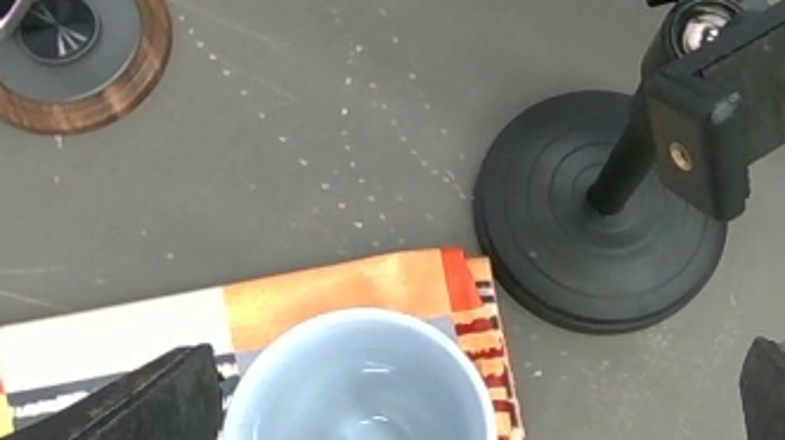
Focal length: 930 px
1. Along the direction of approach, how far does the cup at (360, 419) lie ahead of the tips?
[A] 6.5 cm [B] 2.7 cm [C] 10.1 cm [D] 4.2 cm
[C]
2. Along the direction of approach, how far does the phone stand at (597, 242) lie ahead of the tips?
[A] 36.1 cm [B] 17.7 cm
[B]
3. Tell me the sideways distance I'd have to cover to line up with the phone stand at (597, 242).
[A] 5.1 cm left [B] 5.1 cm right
[B]
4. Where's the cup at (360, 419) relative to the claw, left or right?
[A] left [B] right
[A]
